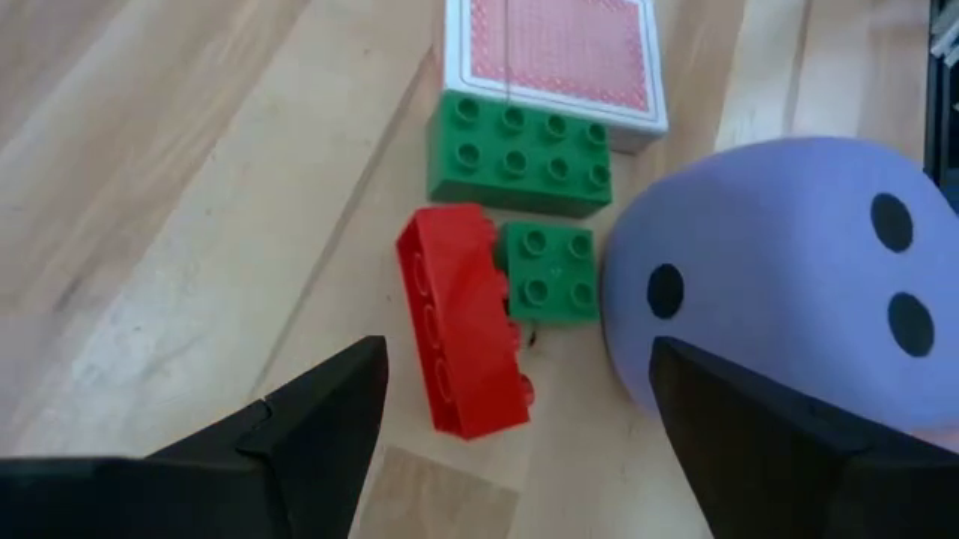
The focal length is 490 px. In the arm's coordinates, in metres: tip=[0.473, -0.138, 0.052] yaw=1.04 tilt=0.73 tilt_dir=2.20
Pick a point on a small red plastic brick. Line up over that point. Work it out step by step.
Small red plastic brick: at (460, 343)
Going straight down, the gripper lands at: (487, 371)
Offset right in the picture ≈ -0.008 m
Offset up in the picture ≈ 0.007 m
Picture right, in the arm's axes = (cos(yaw), sin(yaw)) = (cos(1.04), sin(1.04)) = (0.506, 0.862)
Picture up, in the arm's axes = (-sin(yaw), cos(yaw)) = (-0.862, 0.506)
Move = offset right × picture right + offset up × picture up = -0.008 × (0.506, 0.862) + 0.007 × (-0.862, 0.506) = (-0.010, -0.003) m
New position = tip + move = (0.473, -0.138) + (-0.010, -0.003) = (0.463, -0.141) m
Distance to move = √((-0.010)² + (-0.003)²) = 0.010 m
Lined up already (within 0.02 m)? 0.010 < 0.02, so yes
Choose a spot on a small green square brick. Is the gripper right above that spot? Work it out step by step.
Small green square brick: at (553, 273)
Going straight down, the gripper lands at: (487, 371)
Offset right in the picture ≈ 0.027 m
Offset up in the picture ≈ 0.033 m
Picture right, in the arm's axes = (cos(yaw), sin(yaw)) = (cos(1.04), sin(1.04)) = (0.506, 0.862)
Picture up, in the arm's axes = (-sin(yaw), cos(yaw)) = (-0.862, 0.506)
Move = offset right × picture right + offset up × picture up = 0.027 × (0.506, 0.862) + 0.033 × (-0.862, 0.506) = (-0.015, 0.040) m
New position = tip + move = (0.473, -0.138) + (-0.015, 0.040) = (0.458, -0.098) m
Distance to move = √((-0.015)² + 0.040²) = 0.043 m
Lined up (within 0.02 m)? 0.043 ≥ 0.02, so no
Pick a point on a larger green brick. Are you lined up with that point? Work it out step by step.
Larger green brick: at (522, 145)
Going straight down, the gripper lands at: (487, 371)
Offset right in the picture ≈ 0.015 m
Offset up in the picture ≈ 0.077 m
Picture right, in the arm's axes = (cos(yaw), sin(yaw)) = (cos(1.04), sin(1.04)) = (0.506, 0.862)
Picture up, in the arm's axes = (-sin(yaw), cos(yaw)) = (-0.862, 0.506)
Move = offset right × picture right + offset up × picture up = 0.015 × (0.506, 0.862) + 0.077 × (-0.862, 0.506) = (-0.059, 0.052) m
New position = tip + move = (0.473, -0.138) + (-0.059, 0.052) = (0.414, -0.086) m
Distance to move = √((-0.059)² + 0.052²) = 0.079 m
Lined up (within 0.02 m)? 0.079 ≥ 0.02, so no
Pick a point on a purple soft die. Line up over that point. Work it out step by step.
Purple soft die: at (793, 262)
Going straight down, the gripper lands at: (487, 371)
Offset right in the picture ≈ 0.063 m
Offset up in the picture ≈ 0.023 m
Picture right, in the arm's axes = (cos(yaw), sin(yaw)) = (cos(1.04), sin(1.04)) = (0.506, 0.862)
Picture up, in the arm's axes = (-sin(yaw), cos(yaw)) = (-0.862, 0.506)
Move = offset right × picture right + offset up × picture up = 0.063 × (0.506, 0.862) + 0.023 × (-0.862, 0.506) = (0.012, 0.066) m
New position = tip + move = (0.473, -0.138) + (0.012, 0.066) = (0.485, -0.072) m
Distance to move = √(0.012² + 0.066²) = 0.067 m
Lined up already (within 0.02 m)? 0.067 ≥ 0.02, so no
